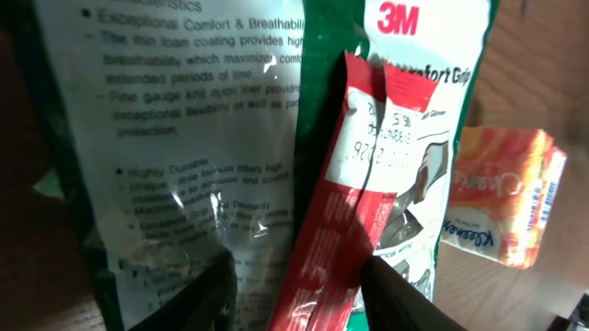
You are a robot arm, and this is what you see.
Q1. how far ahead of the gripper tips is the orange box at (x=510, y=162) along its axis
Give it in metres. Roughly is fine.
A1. 0.07 metres

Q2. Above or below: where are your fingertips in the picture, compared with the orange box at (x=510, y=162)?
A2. below

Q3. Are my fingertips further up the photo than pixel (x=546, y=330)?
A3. yes

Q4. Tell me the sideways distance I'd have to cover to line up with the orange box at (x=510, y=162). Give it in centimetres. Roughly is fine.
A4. right by 11 centimetres

